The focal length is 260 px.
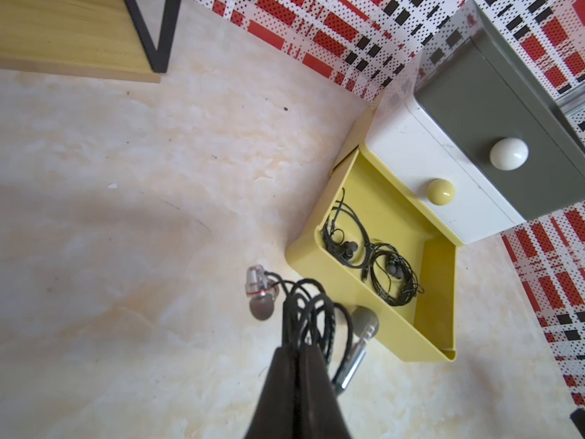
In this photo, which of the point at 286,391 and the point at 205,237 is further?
the point at 205,237

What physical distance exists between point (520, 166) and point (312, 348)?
0.29 m

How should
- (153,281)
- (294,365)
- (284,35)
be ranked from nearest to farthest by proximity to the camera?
1. (294,365)
2. (153,281)
3. (284,35)

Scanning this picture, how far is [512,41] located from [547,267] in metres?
0.48

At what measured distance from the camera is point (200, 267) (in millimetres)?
229

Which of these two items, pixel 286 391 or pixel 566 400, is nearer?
pixel 286 391

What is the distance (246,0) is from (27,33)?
0.31 meters

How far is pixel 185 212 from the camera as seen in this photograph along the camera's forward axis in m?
0.24

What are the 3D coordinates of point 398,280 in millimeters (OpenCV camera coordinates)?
(145, 77, 354)

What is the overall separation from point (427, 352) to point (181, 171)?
306 millimetres

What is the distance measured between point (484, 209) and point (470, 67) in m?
0.15

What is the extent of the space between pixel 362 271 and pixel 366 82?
0.42 m

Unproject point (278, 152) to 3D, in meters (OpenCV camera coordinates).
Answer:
(-0.018, -0.083, 0.339)

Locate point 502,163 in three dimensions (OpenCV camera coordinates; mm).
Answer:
(202, -50, 244)

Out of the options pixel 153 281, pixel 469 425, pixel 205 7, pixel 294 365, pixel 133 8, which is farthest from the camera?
pixel 205 7

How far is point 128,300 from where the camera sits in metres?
0.19

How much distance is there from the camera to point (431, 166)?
295 mm

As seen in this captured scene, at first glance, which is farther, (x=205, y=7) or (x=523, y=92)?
(x=205, y=7)

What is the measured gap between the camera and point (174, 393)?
18.6 centimetres

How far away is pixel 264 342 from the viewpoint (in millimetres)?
232

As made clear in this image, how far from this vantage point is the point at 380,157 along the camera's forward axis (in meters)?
0.31

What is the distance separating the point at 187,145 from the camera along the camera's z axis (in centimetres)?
27.0

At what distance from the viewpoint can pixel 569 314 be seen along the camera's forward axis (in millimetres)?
563
